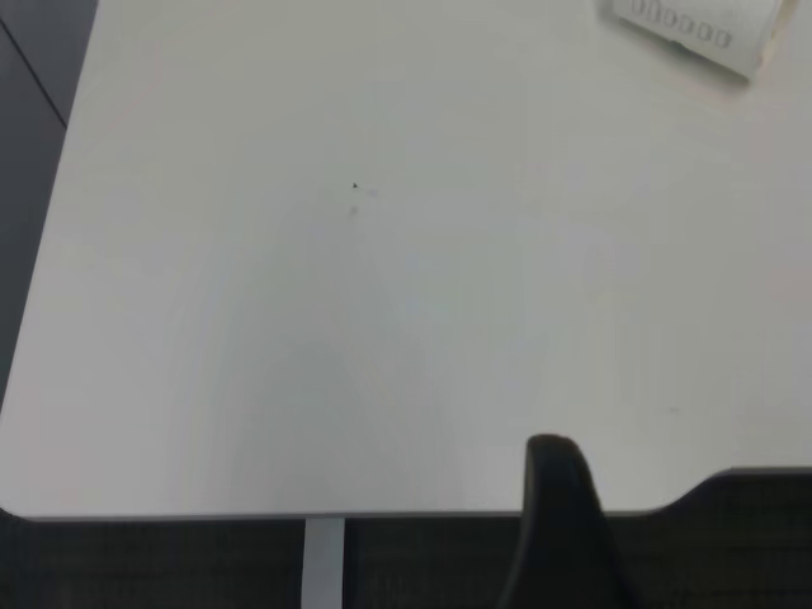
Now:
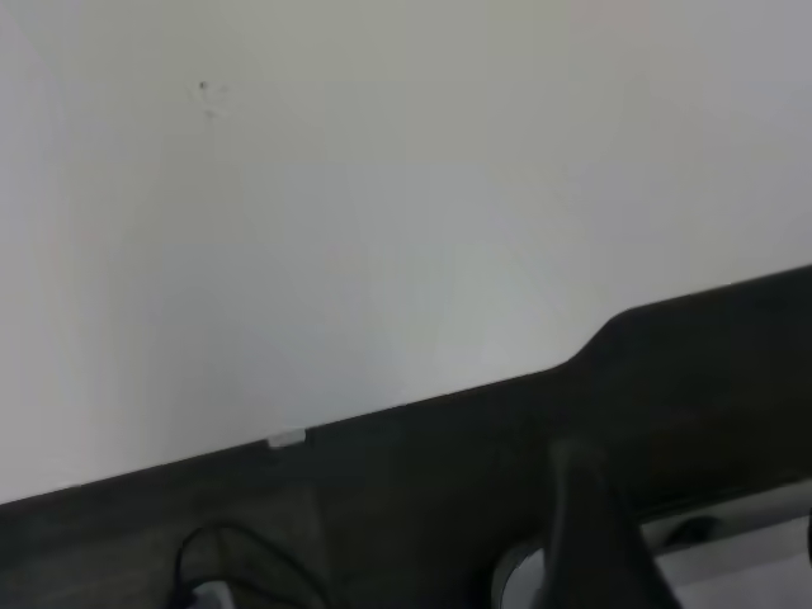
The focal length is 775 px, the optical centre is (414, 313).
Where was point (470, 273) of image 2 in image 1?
[570, 396]
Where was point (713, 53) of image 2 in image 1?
out of view
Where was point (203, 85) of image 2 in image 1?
[356, 186]
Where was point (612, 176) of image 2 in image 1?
[729, 336]
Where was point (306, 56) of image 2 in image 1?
[452, 179]
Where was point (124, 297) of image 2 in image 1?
[232, 347]
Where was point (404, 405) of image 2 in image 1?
[476, 513]
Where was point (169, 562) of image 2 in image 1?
out of view
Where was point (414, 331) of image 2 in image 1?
[502, 440]
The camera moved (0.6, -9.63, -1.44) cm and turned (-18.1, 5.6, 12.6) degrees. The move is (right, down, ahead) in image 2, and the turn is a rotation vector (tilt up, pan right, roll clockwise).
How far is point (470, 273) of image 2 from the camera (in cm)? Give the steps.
In image 1: (570, 396)
Lens distortion: small
With the camera's turn undone = (570, 396) rotated by (18.1, -5.6, -12.6) degrees = (482, 122)
Shift in y = 122 - 273 = -151 px
Pixels from centre = 122 - 313 = -191 px
Depth = (focal length × move down - pixels from centre × move ahead) / shift = (775 × (-9.63) - (-191) × (-1.44)) / (-151) = (-7463.25 - 275.04) / (-151) = -7738.29 / (-151) = 51.2 cm
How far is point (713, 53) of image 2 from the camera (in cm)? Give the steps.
In image 1: out of view, so can't triangulate
Depth by eye ≈ 53.6 cm
